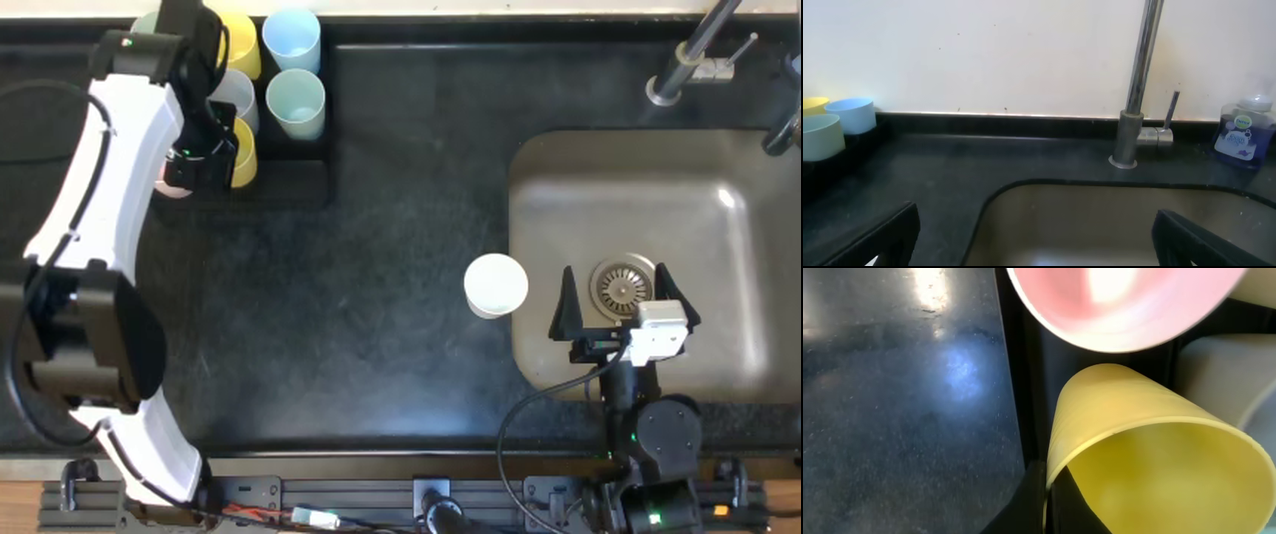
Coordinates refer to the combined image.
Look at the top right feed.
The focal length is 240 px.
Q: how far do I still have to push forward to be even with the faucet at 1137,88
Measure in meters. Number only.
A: 0.284
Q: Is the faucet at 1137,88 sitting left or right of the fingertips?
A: right
